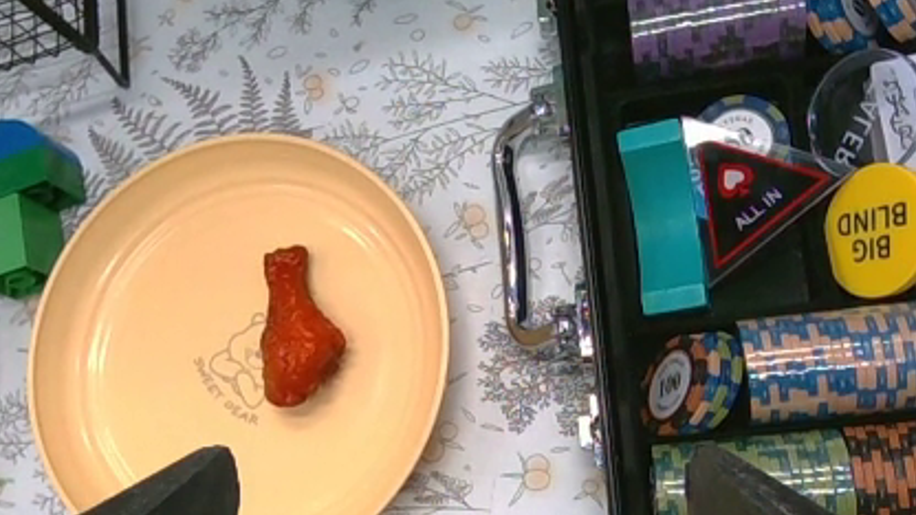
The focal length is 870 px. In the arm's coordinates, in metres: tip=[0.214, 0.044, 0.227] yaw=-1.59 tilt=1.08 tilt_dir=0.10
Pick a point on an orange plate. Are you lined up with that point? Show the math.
Orange plate: at (146, 342)
Going straight down, the gripper lands at: (584, 505)
Gap right in the image ≈ -0.202 m
Gap up in the image ≈ 0.076 m
Image right, in the arm's axes = (cos(yaw), sin(yaw)) = (cos(-1.59), sin(-1.59)) = (-0.019, -1.000)
Image up, in the arm's axes = (-sin(yaw), cos(yaw)) = (1.000, -0.019)
Move = gap right · image right + gap up · image up = -0.202 · (-0.019, -1.000) + 0.076 · (1.000, -0.019) = (0.080, 0.201) m
New position = tip + move = (0.214, 0.044) + (0.080, 0.201) = (0.294, 0.245) m
Distance to move = √(0.080² + 0.201²) = 0.216 m
Lined up (within 0.02 m)? 0.216 ≥ 0.02, so no
